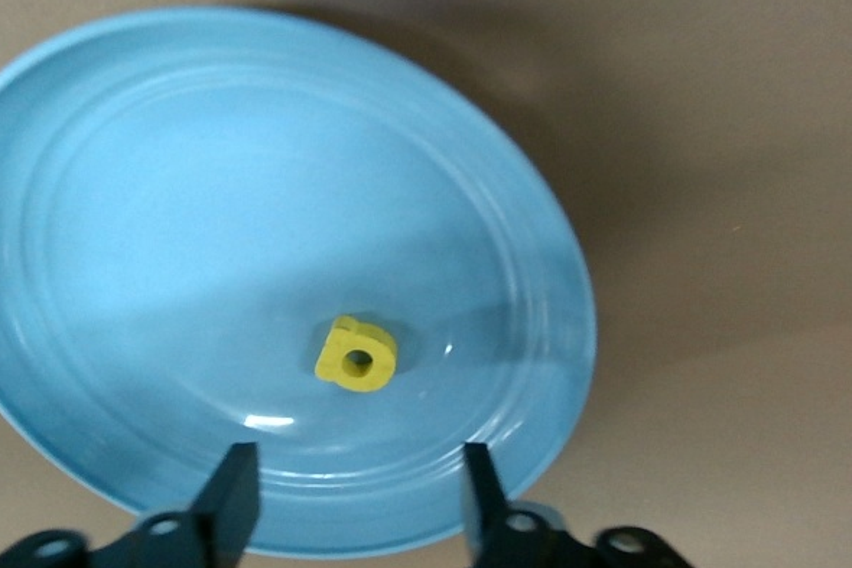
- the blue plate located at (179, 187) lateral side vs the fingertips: Left.
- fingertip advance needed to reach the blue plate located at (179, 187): 6 millimeters.
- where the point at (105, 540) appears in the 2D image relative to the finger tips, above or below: Below.
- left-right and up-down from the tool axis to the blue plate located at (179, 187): Left by 52 millimeters, then up by 83 millimeters.
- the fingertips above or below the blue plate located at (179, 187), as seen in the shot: Below.
